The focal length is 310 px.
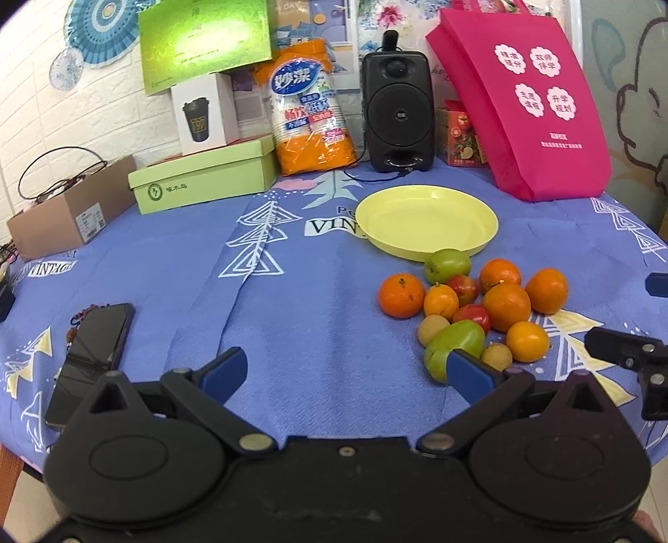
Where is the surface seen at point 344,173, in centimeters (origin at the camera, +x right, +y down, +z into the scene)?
(-0.2, -19.1, 55.7)

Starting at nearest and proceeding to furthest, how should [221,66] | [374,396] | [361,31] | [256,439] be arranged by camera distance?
[256,439], [374,396], [221,66], [361,31]

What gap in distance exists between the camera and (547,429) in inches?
2.16

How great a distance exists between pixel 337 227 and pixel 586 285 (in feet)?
1.007

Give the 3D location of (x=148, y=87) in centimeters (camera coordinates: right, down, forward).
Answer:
(-39.3, -37.6, 44.1)

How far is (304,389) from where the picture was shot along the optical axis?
209 mm

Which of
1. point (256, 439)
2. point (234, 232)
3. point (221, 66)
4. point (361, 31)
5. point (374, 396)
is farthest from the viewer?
point (361, 31)

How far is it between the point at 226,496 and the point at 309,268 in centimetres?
28.9

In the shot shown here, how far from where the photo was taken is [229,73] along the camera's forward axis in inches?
19.51

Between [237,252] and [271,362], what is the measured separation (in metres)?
0.182

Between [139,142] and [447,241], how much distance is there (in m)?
0.714

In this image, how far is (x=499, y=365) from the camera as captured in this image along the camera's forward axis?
7.50 inches

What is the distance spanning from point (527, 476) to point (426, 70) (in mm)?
571

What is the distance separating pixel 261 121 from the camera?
58.4 centimetres

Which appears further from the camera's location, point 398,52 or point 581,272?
point 398,52

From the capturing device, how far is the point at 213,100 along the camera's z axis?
46.0 centimetres

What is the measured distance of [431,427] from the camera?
0.581 ft

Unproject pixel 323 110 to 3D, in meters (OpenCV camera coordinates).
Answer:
(-0.040, -0.309, 0.520)

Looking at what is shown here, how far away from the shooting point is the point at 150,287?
321 millimetres

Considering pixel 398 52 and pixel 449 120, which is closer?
pixel 398 52

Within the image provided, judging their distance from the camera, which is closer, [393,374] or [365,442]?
[365,442]

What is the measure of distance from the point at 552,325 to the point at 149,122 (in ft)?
2.708

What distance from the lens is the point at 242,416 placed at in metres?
0.191
